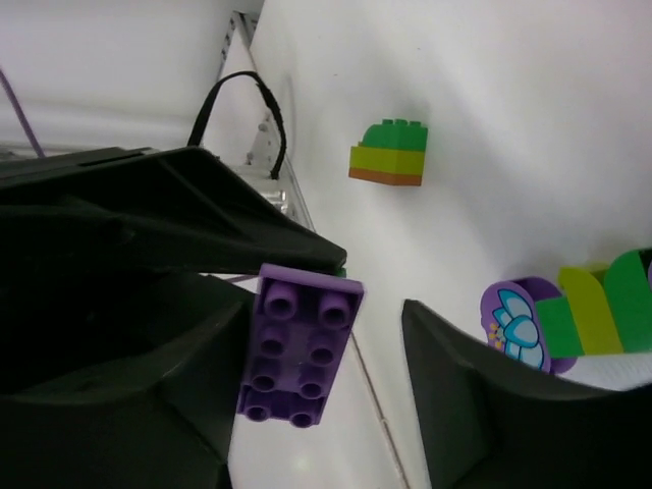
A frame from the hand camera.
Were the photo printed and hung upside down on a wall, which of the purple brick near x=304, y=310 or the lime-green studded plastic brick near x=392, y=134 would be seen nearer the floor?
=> The lime-green studded plastic brick
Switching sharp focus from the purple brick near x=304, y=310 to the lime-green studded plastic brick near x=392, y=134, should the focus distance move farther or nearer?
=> Farther
